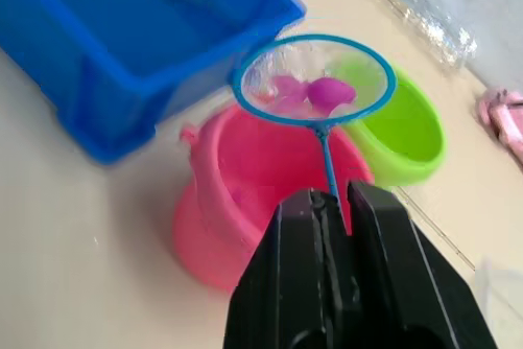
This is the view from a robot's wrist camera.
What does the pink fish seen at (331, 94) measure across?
Approximately 1.8 centimeters.
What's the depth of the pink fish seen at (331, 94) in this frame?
Approximately 19.2 centimeters.
